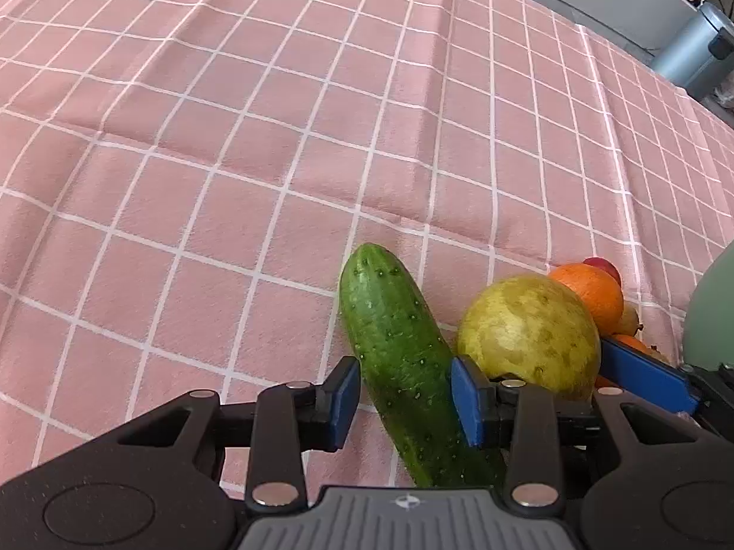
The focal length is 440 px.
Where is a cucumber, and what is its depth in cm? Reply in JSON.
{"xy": [403, 352], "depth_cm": 16.3}
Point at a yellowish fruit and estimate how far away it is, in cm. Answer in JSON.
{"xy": [528, 325], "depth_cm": 16.4}
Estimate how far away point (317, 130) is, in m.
0.239
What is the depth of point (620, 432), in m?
0.074
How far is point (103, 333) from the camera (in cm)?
15.6
